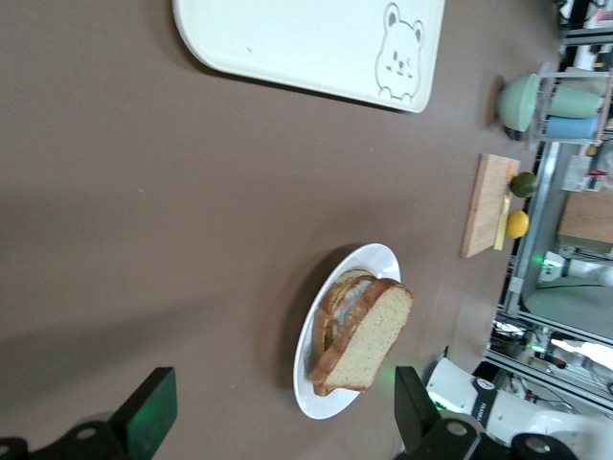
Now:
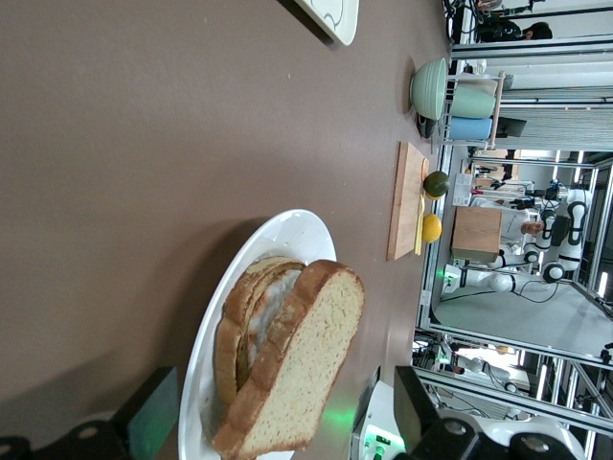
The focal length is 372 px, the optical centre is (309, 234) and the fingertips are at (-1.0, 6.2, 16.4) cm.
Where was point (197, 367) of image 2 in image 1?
[305, 335]
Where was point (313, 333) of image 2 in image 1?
[372, 323]
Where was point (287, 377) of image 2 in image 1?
[354, 347]
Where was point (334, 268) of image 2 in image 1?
[388, 286]
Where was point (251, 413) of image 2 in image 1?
[331, 364]
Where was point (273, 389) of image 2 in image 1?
[344, 353]
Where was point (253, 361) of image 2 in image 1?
[334, 335]
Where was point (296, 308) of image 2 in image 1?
[361, 308]
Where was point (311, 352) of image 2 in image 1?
[370, 334]
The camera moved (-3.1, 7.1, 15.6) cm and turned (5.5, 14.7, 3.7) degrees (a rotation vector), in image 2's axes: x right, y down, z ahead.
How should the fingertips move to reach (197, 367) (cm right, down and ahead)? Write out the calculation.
In image 1: (305, 335)
Lens distortion: small, but the parallax is too slight for a reliable depth
Depth ≈ 19.9 cm
Right of the camera = (x − centre x) × depth ÷ focal length = (197 − 309) × 19.9 ÷ 372 = -6.0 cm
Down from the camera = (y − centre y) × depth ÷ focal length = (367 − 234) × 19.9 ÷ 372 = 7.1 cm
From the fingertips = (right, down, depth) − fingertips = (-6.0, 7.1, 19.9) − (-1.0, 6.2, 16.4) = (-5.0, 0.9, 3.5) cm
Would the fingertips close on that exact spot? no
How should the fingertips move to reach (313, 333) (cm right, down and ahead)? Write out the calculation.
In image 1: (372, 323)
Lens distortion: small
Without the rotation = (372, 323) rotated by (-5.5, -14.7, -3.7) degrees = (283, 359)
Shift in x = 283 − 313 = -30 px
Pixels from centre = 283 − 309 = -26 px
Depth = (focal length × move right − pixels from centre × move ahead) ÷ shift = (372 × (-3.1) − (-26) × 15.6) ÷ (-30) = (-1153.2 − (-405.6)) ÷ (-30) = -747.6 ÷ (-30) = 24.9 cm
Right of the camera = (x − centre x) × depth ÷ focal length = (313 − 309) × 24.9 ÷ 372 = 0.3 cm
Down from the camera = (y − centre y) × depth ÷ focal length = (333 − 234) × 24.9 ÷ 372 = 6.6 cm
From the fingertips = (right, down, depth) − fingertips = (0.3, 6.6, 24.9) − (-1.0, 6.2, 16.4) = (1.3, 0.4, 8.5) cm
Would the fingertips close on that exact spot? no
